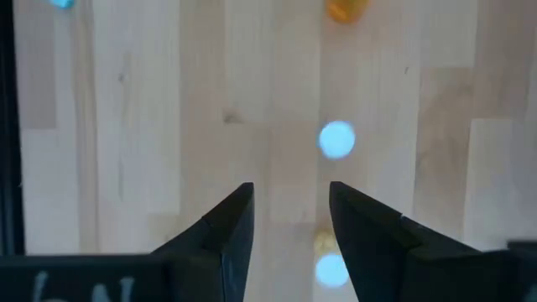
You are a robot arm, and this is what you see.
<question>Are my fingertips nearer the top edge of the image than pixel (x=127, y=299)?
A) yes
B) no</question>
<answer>A) yes</answer>
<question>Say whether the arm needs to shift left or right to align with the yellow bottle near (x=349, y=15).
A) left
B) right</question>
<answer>B) right</answer>
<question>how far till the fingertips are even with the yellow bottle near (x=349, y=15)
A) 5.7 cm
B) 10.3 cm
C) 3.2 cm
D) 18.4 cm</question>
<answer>D) 18.4 cm</answer>
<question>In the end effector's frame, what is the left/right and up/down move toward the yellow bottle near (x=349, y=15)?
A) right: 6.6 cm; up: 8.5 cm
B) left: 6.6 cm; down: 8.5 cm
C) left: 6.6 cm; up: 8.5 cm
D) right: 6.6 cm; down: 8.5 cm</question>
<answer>A) right: 6.6 cm; up: 8.5 cm</answer>
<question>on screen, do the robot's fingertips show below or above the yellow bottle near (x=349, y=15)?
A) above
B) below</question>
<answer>B) below</answer>
